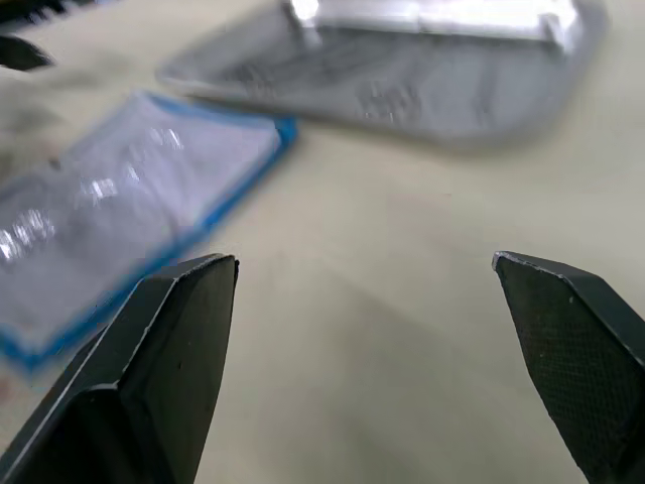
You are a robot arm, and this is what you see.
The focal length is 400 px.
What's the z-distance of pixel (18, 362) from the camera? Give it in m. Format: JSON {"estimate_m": 0.17}
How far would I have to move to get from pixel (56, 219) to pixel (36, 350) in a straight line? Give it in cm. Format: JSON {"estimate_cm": 11}
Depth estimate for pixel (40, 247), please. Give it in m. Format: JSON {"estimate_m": 0.23}
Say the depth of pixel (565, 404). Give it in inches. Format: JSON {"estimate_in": 3}
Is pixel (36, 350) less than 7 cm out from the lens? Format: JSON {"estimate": false}
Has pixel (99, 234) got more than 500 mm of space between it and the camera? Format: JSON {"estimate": false}
